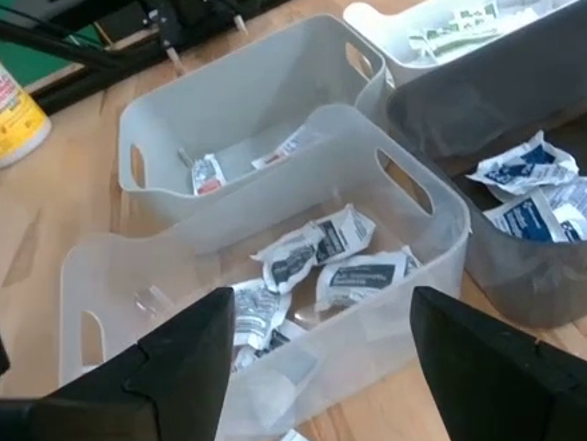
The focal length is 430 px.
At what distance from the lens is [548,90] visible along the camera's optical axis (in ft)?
0.93

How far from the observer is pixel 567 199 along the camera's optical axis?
8.92 inches

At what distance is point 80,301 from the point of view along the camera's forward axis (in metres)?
0.24

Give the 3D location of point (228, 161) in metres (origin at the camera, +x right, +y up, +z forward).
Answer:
(-0.060, 0.055, 0.405)

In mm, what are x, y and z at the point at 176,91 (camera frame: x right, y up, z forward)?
(-101, 111, 377)

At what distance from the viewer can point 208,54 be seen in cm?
59.9

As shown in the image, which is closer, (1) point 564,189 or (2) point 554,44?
(1) point 564,189

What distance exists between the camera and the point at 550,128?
295mm

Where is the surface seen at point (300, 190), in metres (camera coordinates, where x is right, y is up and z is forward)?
(0.005, 0.021, 0.302)

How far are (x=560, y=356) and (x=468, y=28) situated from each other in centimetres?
36.7

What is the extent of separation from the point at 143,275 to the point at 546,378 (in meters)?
0.27

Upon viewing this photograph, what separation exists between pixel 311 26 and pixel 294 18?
24.4 cm

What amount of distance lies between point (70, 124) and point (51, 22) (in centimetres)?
38.9

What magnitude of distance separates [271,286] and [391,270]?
71 mm

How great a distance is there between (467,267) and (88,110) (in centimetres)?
56.9

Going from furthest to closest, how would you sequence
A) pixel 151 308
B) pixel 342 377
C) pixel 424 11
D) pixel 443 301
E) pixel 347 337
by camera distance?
1. pixel 424 11
2. pixel 151 308
3. pixel 342 377
4. pixel 347 337
5. pixel 443 301

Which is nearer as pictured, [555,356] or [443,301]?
[555,356]

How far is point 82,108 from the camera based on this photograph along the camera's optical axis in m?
0.62

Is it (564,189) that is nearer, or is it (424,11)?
(564,189)

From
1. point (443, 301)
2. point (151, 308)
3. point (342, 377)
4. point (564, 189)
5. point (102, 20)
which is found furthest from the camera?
point (102, 20)

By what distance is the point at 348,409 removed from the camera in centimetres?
21.3

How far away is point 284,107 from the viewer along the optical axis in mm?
411

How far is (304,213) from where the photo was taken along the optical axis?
0.31 metres
